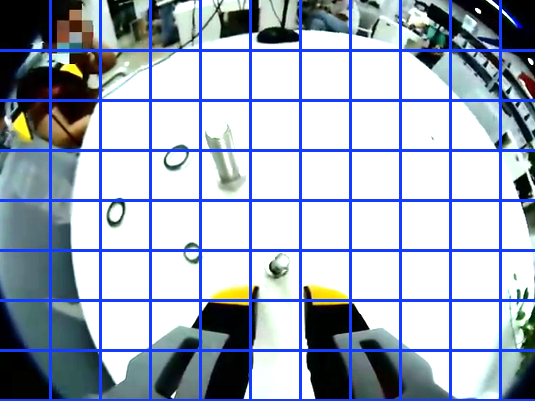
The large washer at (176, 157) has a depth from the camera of 194 millimetres.
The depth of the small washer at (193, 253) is 154 millimetres.
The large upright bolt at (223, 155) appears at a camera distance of 139 millimetres.
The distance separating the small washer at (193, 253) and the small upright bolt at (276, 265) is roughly 73 millimetres.
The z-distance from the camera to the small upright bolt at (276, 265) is 151 millimetres.
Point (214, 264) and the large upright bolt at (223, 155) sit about 90 millimetres from each other.
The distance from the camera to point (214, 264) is 151 millimetres.
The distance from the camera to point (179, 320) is 129 millimetres.
